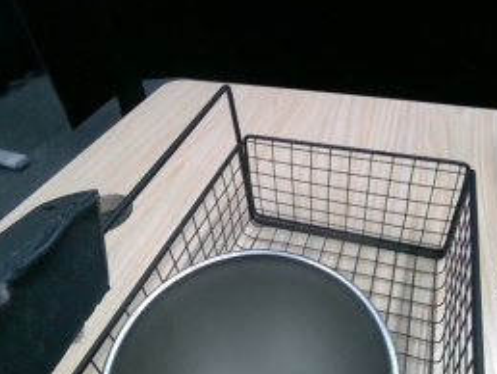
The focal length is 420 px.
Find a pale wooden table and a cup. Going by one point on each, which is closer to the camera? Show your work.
Pale wooden table: pixel (397, 124), depth ≈ 42.8 cm
Cup: pixel (249, 338), depth ≈ 16.5 cm
Depths: 16.5 < 42.8
Closer: cup
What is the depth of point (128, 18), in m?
1.480
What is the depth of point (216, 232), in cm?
32.3
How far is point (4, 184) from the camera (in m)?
1.586
